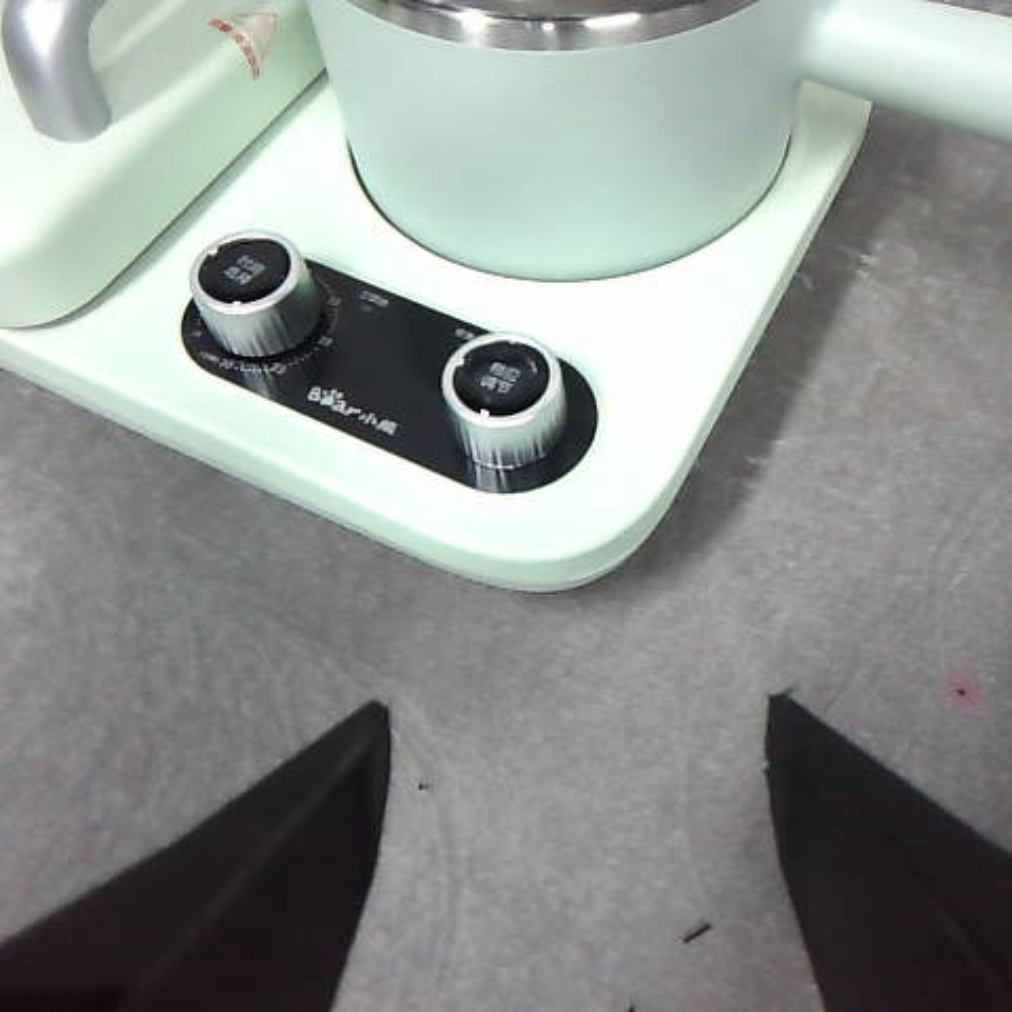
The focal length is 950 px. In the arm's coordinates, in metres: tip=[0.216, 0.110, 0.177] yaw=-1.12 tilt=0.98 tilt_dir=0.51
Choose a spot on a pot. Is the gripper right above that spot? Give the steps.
Pot: pixel (559, 138)
Where the gripper would land: (624, 955)
Gap right in the image ≈ -0.009 m
Gap up in the image ≈ 0.181 m
Image right, in the arm's axes = (cos(yaw), sin(yaw)) = (cos(-1.12), sin(-1.12)) = (0.436, -0.900)
Image up, in the arm's axes = (-sin(yaw), cos(yaw)) = (0.900, 0.436)
Move = gap right × image right + gap up × image up = -0.009 × (0.436, -0.900) + 0.181 × (0.900, 0.436) = (0.159, 0.087) m
Target = tip + move = (0.216, 0.110) + (0.159, 0.087) = (0.375, 0.197) m
Distance to move = √(0.159² + 0.087²) = 0.181 m
Lined up (within 0.02 m)? 0.181 ≥ 0.02, so no
